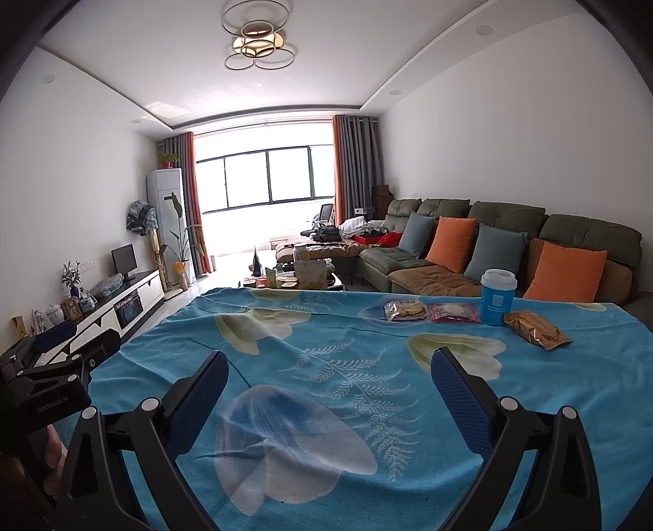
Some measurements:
What depth does the camera see point (451, 146) at? In metres, please.
Around 2.06 m.
Depth estimate for point (135, 403), please. In metres, please.
Around 0.20 m.
Depth-wise, which is further back, point (392, 110) or point (411, 421)?
Point (392, 110).
Estimate the distance from the camera to point (443, 88). In metres, please.
Around 1.86 m.
Point (339, 173) is how far from the camera? In metres, please.
Around 3.68 m.
Camera distance of point (322, 481)? In metres, please.
Around 0.14 m.
I want to know how far point (392, 110) is from point (443, 88). In metres, please.
Around 1.31 m.
What distance is there between point (322, 481) and point (339, 173)? In metres, please.
Around 4.01 m.
